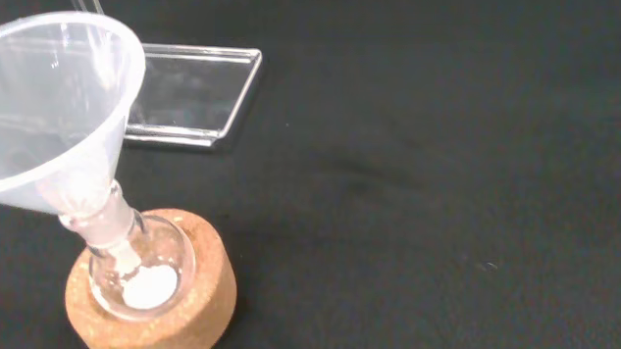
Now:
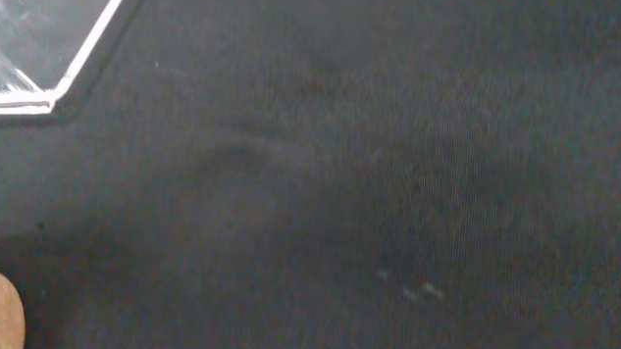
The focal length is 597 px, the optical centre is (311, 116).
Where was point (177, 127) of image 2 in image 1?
[313, 166]
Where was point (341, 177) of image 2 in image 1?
[431, 206]
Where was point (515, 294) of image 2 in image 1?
[536, 269]
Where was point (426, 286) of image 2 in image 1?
[489, 263]
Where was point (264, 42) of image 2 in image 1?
[365, 122]
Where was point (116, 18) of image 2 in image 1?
[250, 90]
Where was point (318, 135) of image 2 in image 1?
[412, 181]
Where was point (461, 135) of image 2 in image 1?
[499, 190]
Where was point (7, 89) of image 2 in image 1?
[172, 126]
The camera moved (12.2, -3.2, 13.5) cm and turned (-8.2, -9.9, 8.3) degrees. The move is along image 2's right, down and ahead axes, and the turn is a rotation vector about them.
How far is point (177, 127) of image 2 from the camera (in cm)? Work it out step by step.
In image 1: (313, 166)
Lens distortion: small
Without the rotation = (313, 166) rotated by (8.2, 9.9, -8.3) degrees = (418, 72)
Shift in x = 418 - 177 = 241 px
Pixels from centre = 418 - 311 = 107 px
Depth = (focal length * move right - pixels from centre * move ahead) / shift = (597 * 12.2 - 107 * 13.5) / 241 = (7283.4 - 1444.5) / 241 = 5838.9 / 241 = 24.2 cm
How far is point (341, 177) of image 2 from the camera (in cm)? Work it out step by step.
In image 1: (431, 206)
Lens distortion: small
Without the rotation = (431, 206) rotated by (8.2, 9.9, -8.3) degrees = (548, 96)
Shift in x = 548 - 341 = 207 px
Pixels from centre = 548 - 311 = 237 px
Depth = (focal length * move right - pixels from centre * move ahead) / shift = (597 * 12.2 - 237 * 13.5) / 207 = (7283.4 - 3199.5) / 207 = 4083.9 / 207 = 19.7 cm
